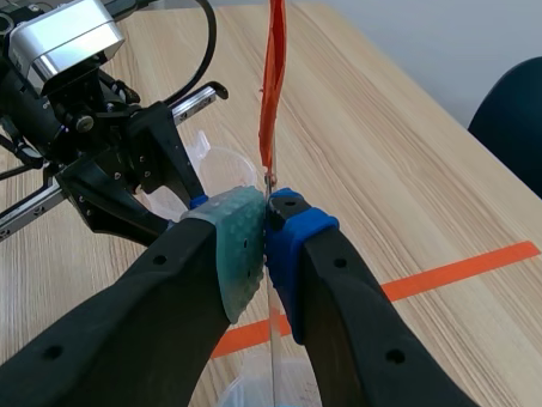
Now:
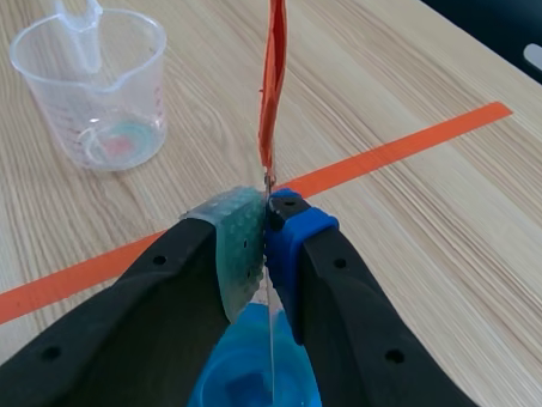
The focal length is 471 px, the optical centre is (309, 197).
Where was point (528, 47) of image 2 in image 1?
out of view
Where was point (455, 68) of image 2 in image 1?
[494, 204]
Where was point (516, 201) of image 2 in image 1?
[532, 340]
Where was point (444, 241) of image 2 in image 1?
[463, 370]
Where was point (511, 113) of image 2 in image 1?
[539, 253]
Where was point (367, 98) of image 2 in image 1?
[413, 226]
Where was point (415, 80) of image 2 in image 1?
[457, 212]
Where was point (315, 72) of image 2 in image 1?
[370, 196]
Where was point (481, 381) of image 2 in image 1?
out of view
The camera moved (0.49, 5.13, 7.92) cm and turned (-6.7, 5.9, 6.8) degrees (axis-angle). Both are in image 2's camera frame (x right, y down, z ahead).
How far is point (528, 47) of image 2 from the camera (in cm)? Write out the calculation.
Same point in image 1: out of view, so can't triangulate
Depth ≈ 61.2 cm
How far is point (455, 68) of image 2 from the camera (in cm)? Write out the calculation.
Same point in image 1: (494, 204)
Lens distortion: small
With the camera's turn undone = (494, 204) rotated by (6.7, -5.9, -6.8) degrees = (438, 131)
Shift in y = 131 - 68 = 63 px
Pixels from centre = 131 - 197 = -66 px
Depth = (focal length · move down - pixels from centre · move ahead) / shift = (471 · 5.13 - (-66) · 7.92) / 63 = (2416.23 - (-522.72)) / 63 = 2938.95 / 63 = 46.6 cm
